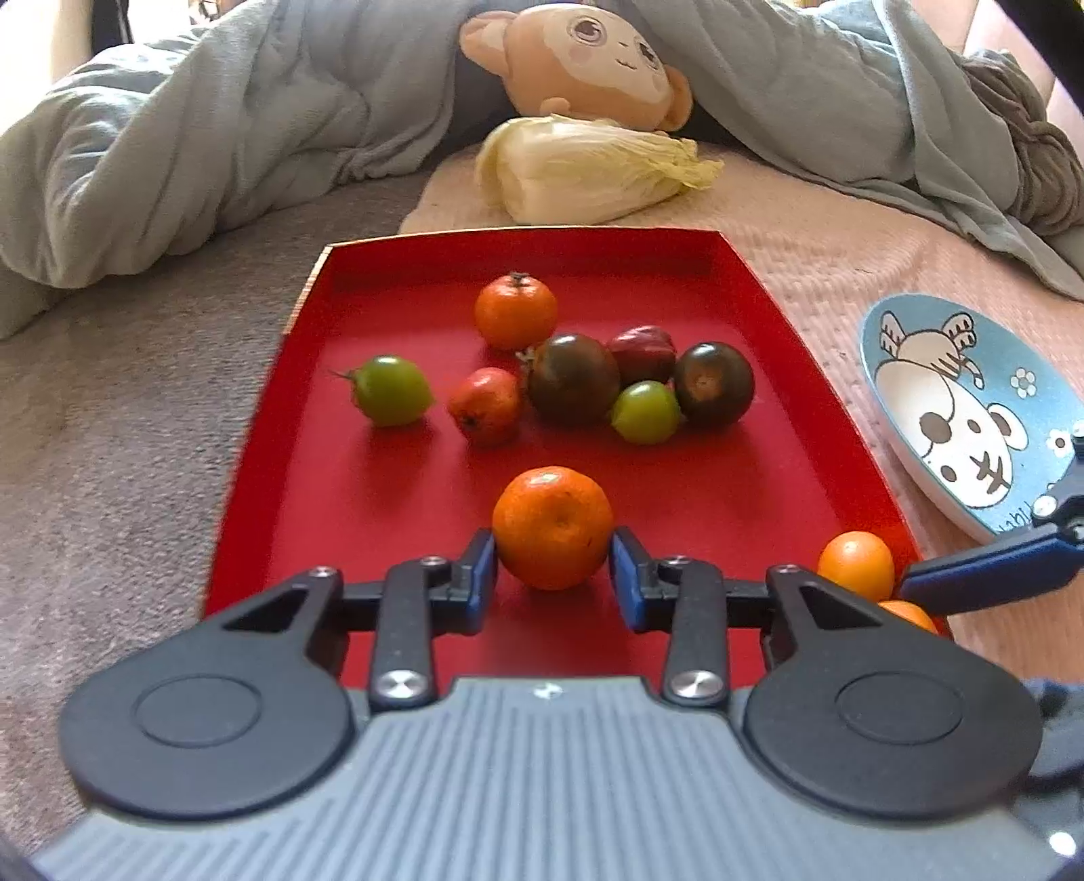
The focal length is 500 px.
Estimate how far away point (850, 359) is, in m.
0.254
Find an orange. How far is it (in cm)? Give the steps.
Pixel: (551, 518)
Endpoints: (536, 587), (566, 468)
Span in pixels = √((566 - 536)² + (587 - 468)²) = 123 px
True span ≈ 3.7 cm
Distance from the camera = focal length × true span / span in pixels = 500 × 3.7 / 123 = 15.0 cm
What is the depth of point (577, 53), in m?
0.352
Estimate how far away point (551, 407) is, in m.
0.202
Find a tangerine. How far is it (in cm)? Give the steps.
Pixel: (513, 307)
Endpoints: (479, 330), (552, 293)
Span in pixels = √((552 - 479)² + (330 - 293)²) = 82 px
True span ≈ 3.9 cm
Distance from the camera = focal length × true span / span in pixels = 500 × 3.9 / 82 = 23.8 cm
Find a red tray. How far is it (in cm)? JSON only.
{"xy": [329, 487], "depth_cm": 19.3}
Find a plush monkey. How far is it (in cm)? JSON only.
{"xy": [566, 59], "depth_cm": 35.3}
